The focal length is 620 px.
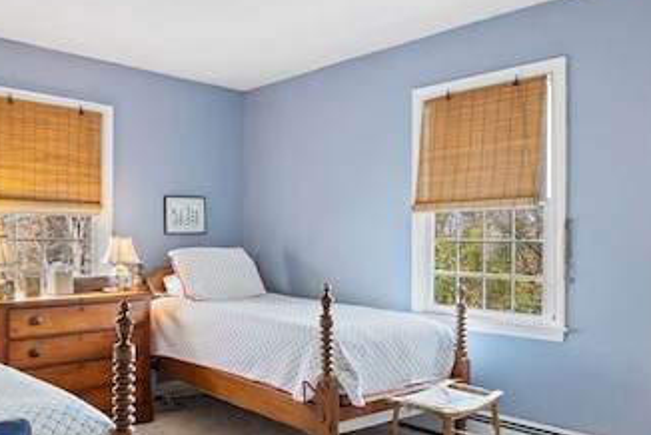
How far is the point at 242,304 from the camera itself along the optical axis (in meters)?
4.26

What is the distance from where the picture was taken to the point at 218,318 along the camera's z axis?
382 centimetres

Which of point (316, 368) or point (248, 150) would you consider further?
point (248, 150)

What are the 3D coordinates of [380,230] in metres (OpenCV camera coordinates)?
(0.37, 0.10, 4.35)

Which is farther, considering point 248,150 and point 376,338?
point 248,150

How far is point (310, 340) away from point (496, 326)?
124 centimetres

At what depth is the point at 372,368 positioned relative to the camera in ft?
10.3

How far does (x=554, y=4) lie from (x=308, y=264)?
2.47 metres

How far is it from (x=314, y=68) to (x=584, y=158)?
223 cm

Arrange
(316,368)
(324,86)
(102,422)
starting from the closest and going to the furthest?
(102,422) < (316,368) < (324,86)

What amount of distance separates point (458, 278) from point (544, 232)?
621 millimetres

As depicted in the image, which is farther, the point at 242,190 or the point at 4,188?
the point at 242,190

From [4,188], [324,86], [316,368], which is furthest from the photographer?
[324,86]

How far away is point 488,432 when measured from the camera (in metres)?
3.64

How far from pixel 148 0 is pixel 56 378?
7.53 feet

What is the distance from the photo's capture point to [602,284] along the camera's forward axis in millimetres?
3309

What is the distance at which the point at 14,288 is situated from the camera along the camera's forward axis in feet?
12.7

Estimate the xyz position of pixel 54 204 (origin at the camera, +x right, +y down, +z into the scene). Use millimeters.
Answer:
(-1881, -87, 4191)

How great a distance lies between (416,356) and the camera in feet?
11.0

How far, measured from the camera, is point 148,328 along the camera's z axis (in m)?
4.21

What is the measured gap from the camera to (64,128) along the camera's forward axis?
429 cm

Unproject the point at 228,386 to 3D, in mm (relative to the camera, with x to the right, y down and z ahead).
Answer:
(-575, 993, 3571)

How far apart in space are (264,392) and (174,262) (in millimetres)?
1583
